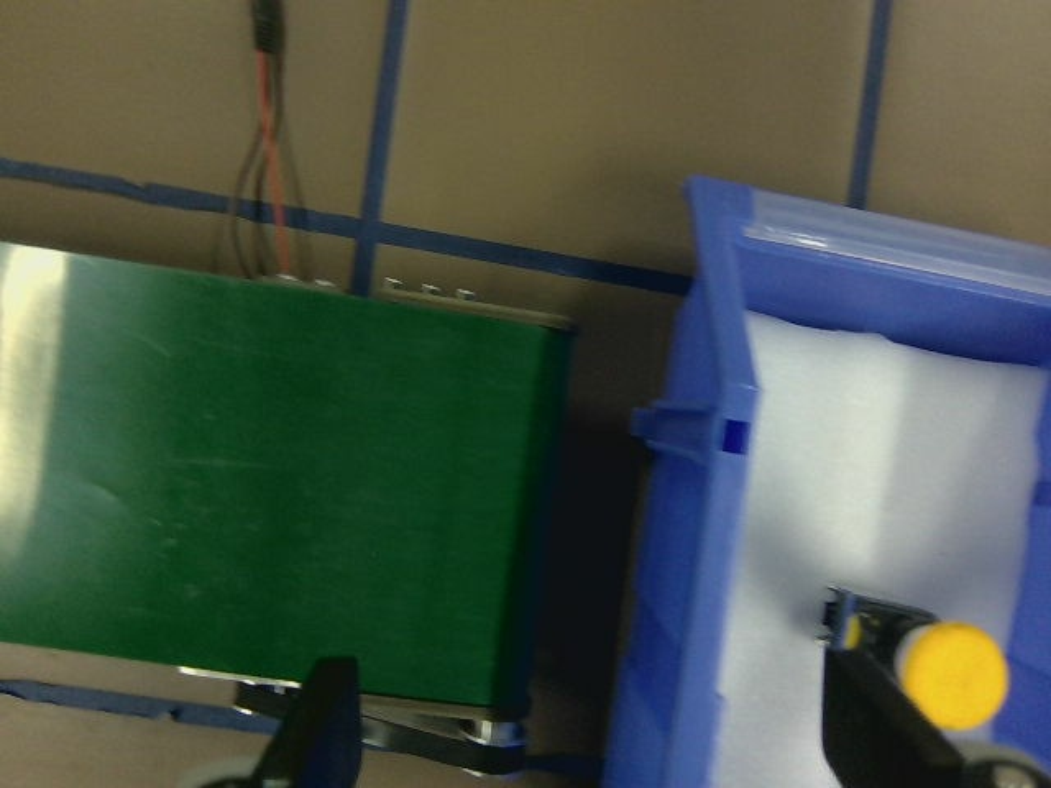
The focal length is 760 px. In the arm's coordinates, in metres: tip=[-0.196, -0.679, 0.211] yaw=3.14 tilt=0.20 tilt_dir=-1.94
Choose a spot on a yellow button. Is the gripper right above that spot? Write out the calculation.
Yellow button: pixel (950, 665)
Spot straight below the gripper: (536, 566)
Gap right in the image ≈ 0.145 m
Gap up in the image ≈ -0.035 m
Image right, in the arm's axes = (cos(yaw), sin(yaw)) = (cos(3.14), sin(3.14)) = (-1.000, 0.002)
Image up, in the arm's axes = (-sin(yaw), cos(yaw)) = (-0.002, -1.000)
Move = gap right × image right + gap up × image up = 0.145 × (-1.000, 0.002) + (-0.035) × (-0.002, -1.000) = (-0.145, 0.035) m
Target = tip + move = (-0.196, -0.679) + (-0.145, 0.035) = (-0.341, -0.644) m
Distance to move = √((-0.145)² + 0.035²) = 0.149 m
Lined up (within 0.02 m)? 0.149 ≥ 0.02, so no
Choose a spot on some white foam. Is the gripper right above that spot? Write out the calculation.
White foam: pixel (895, 450)
Spot straight below the gripper: (536, 566)
Gap right in the image ≈ 0.169 m
Gap up in the image ≈ 0.041 m
Image right, in the arm's axes = (cos(yaw), sin(yaw)) = (cos(3.14), sin(3.14)) = (-1.000, 0.002)
Image up, in the arm's axes = (-sin(yaw), cos(yaw)) = (-0.002, -1.000)
Move = gap right × image right + gap up × image up = 0.169 × (-1.000, 0.002) + 0.041 × (-0.002, -1.000) = (-0.169, -0.041) m
Target = tip + move = (-0.196, -0.679) + (-0.169, -0.041) = (-0.365, -0.720) m
Distance to move = √((-0.169)² + (-0.041)²) = 0.174 m
Lined up (within 0.02 m)? 0.174 ≥ 0.02, so no
